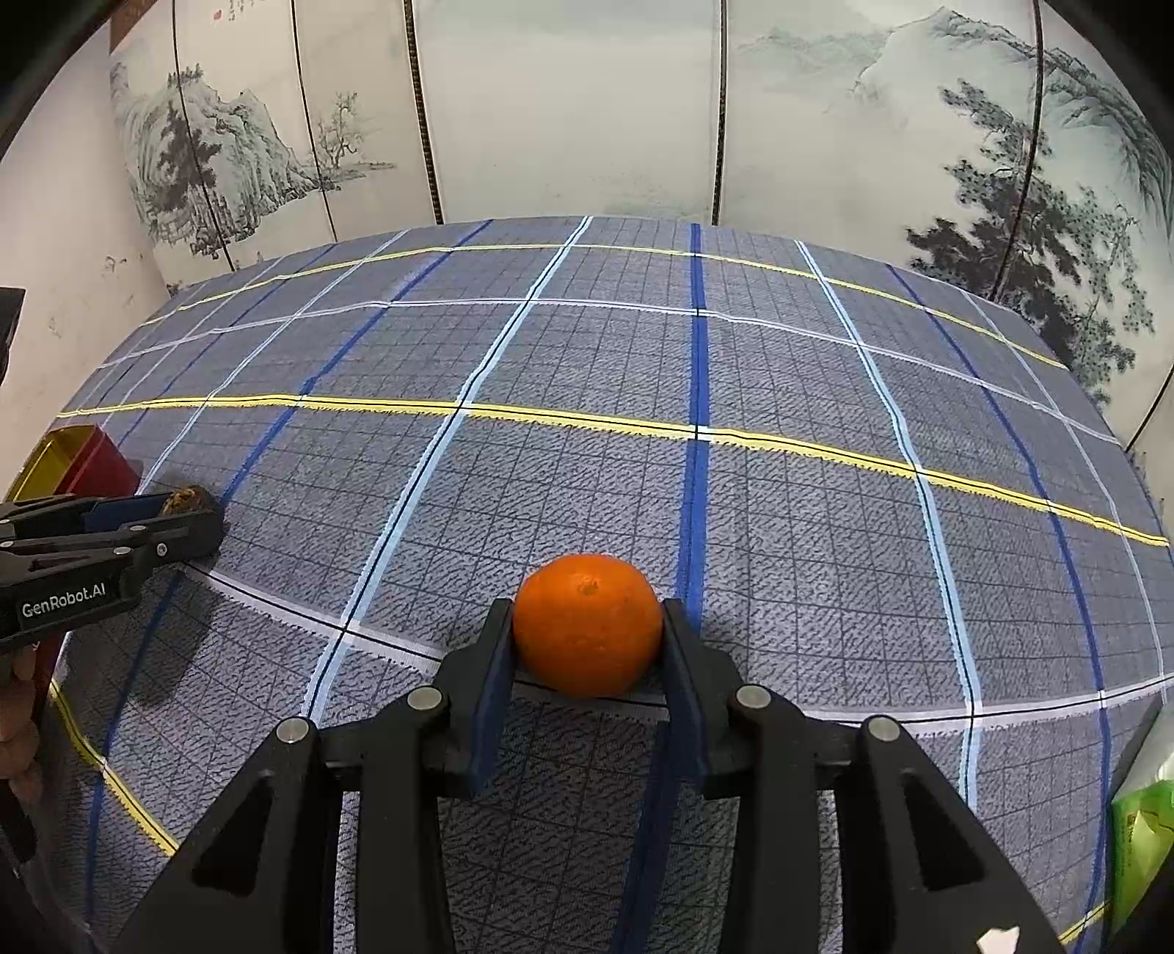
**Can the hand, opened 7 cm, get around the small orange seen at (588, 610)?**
Yep.

